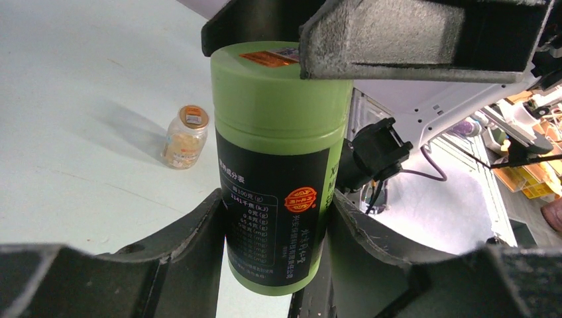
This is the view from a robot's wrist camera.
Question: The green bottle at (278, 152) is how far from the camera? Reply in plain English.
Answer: About 90 mm from the camera.

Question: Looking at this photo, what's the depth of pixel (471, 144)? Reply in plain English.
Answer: 942 mm or so.

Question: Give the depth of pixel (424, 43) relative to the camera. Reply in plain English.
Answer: Its depth is about 82 mm.

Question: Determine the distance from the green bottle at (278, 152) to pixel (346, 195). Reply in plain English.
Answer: Roughly 457 mm.

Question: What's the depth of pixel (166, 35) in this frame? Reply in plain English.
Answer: The camera is 538 mm from pixel (166, 35).

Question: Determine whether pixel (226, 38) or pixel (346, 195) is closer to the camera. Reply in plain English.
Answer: That's pixel (226, 38).

